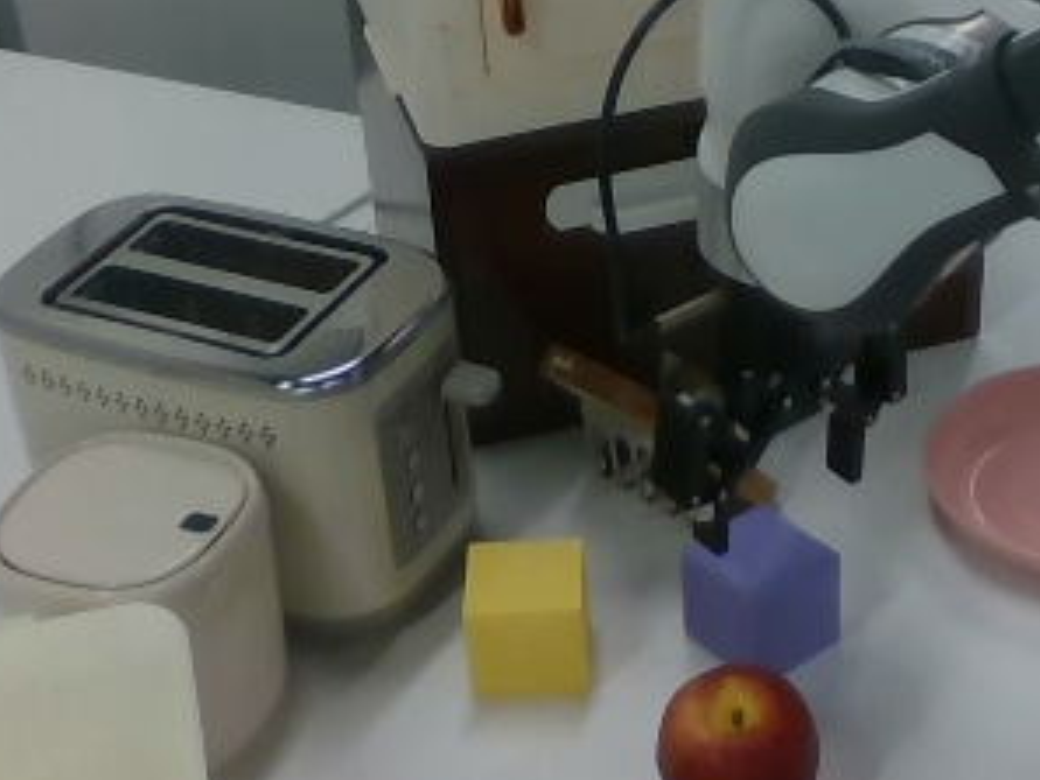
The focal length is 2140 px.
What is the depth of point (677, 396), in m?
1.02
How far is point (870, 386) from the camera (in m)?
1.10
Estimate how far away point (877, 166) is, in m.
0.79
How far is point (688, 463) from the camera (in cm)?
102.4
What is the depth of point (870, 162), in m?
0.79
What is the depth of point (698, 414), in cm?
101.1
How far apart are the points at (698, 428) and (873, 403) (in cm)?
13.1
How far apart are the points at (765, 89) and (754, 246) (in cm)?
10.6
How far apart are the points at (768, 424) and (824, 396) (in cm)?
4.3
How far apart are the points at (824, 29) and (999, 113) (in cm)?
15.5
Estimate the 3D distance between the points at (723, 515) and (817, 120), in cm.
30.8
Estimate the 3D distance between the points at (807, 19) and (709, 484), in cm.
26.2
